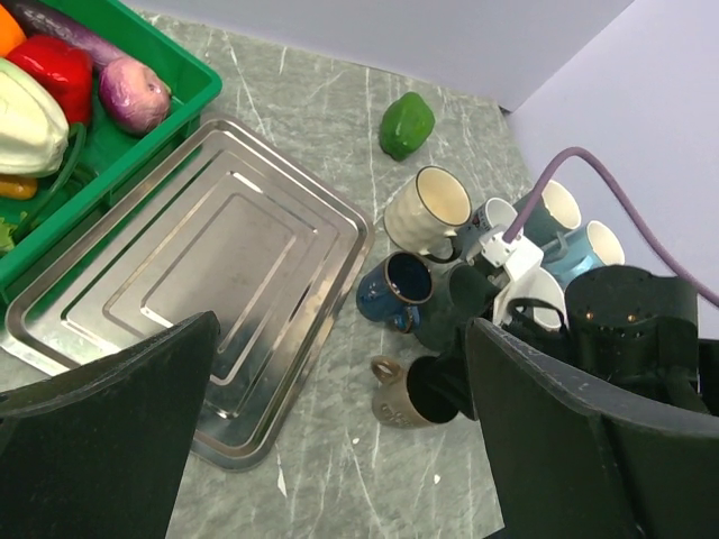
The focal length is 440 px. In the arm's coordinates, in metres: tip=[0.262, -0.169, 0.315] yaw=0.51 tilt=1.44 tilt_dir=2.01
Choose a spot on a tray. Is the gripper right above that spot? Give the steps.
Tray: pixel (233, 233)
Where the gripper would land: (178, 449)
Gap right in the picture ~ 0.007 m
Gap up in the picture ~ 0.226 m
Picture right, in the arm's axes = (cos(yaw), sin(yaw)) = (cos(0.51), sin(0.51)) = (0.873, 0.488)
Picture up, in the arm's axes = (-sin(yaw), cos(yaw)) = (-0.488, 0.873)
Move = gap right * picture right + gap up * picture up = 0.007 * (0.873, 0.488) + 0.226 * (-0.488, 0.873) = (-0.104, 0.201) m
New position = tip + move = (0.262, -0.169) + (-0.104, 0.201) = (0.158, 0.032) m
Length of the move = sqrt((-0.104)**2 + 0.201**2) = 0.226 m
Lined up (within 0.02 m)? 0.226 >= 0.02, so no
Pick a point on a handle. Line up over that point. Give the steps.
Handle: pixel (385, 370)
Where the gripper would land: (178, 449)
Gap right in the picture ~ 0.190 m
Gap up in the picture ~ 0.096 m
Picture right, in the arm's axes = (cos(yaw), sin(yaw)) = (cos(0.51), sin(0.51)) = (0.873, 0.488)
Picture up, in the arm's axes = (-sin(yaw), cos(yaw)) = (-0.488, 0.873)
Move = gap right * picture right + gap up * picture up = 0.190 * (0.873, 0.488) + 0.096 * (-0.488, 0.873) = (0.119, 0.177) m
New position = tip + move = (0.262, -0.169) + (0.119, 0.177) = (0.381, 0.008) m
Length of the move = sqrt(0.119**2 + 0.177**2) = 0.213 m
Already lined up (within 0.02 m)? 0.213 >= 0.02, so no
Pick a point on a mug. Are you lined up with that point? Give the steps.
Mug: pixel (425, 213)
Where the gripper would land: (178, 449)
Gap right in the picture ~ 0.212 m
Gap up in the picture ~ 0.279 m
Picture right, in the arm's axes = (cos(yaw), sin(yaw)) = (cos(0.51), sin(0.51)) = (0.873, 0.488)
Picture up, in the arm's axes = (-sin(yaw), cos(yaw)) = (-0.488, 0.873)
Move = gap right * picture right + gap up * picture up = 0.212 * (0.873, 0.488) + 0.279 * (-0.488, 0.873) = (0.049, 0.347) m
New position = tip + move = (0.262, -0.169) + (0.049, 0.347) = (0.311, 0.178) m
Length of the move = sqrt(0.049**2 + 0.347**2) = 0.350 m
Lined up (within 0.02 m)? 0.350 >= 0.02, so no
